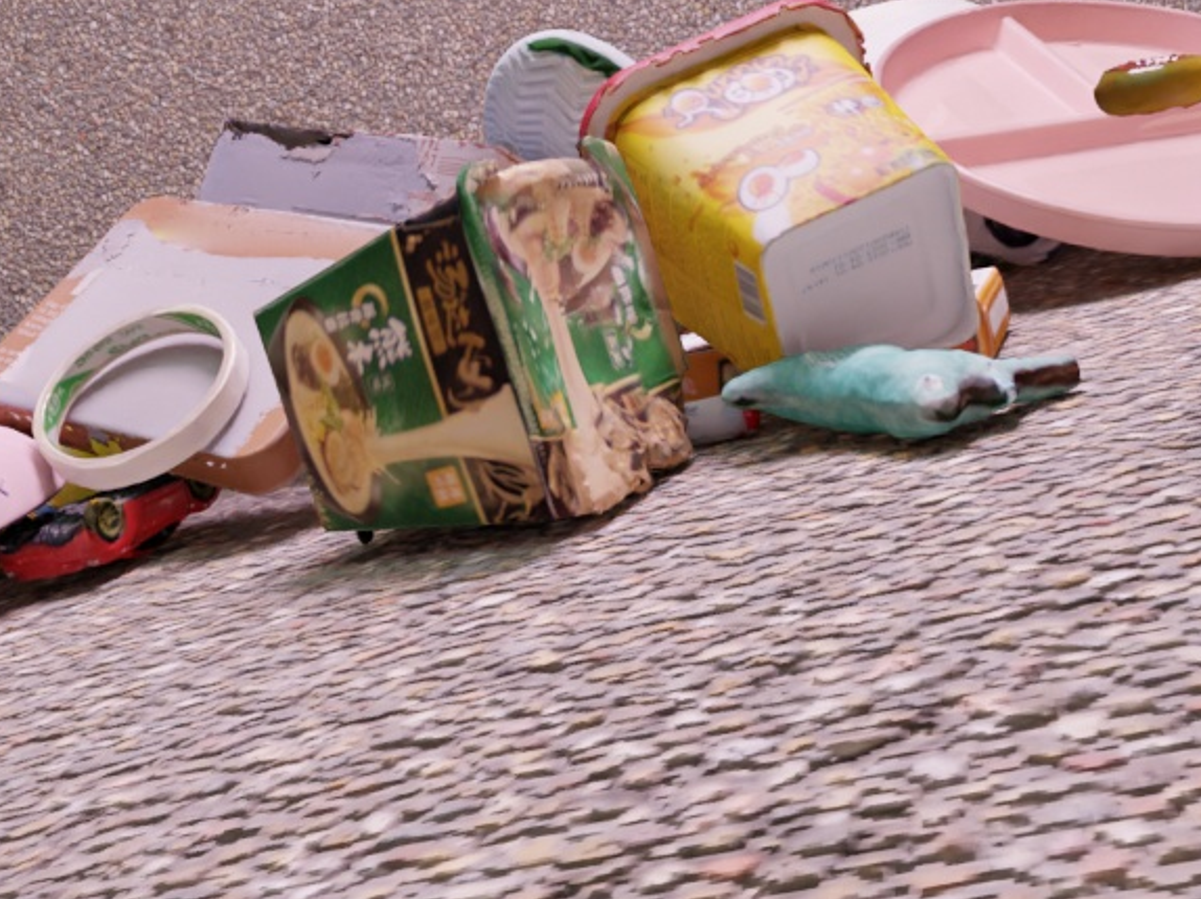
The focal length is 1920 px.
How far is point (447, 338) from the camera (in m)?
0.58
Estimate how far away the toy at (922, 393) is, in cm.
60.7
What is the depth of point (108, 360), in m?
0.73
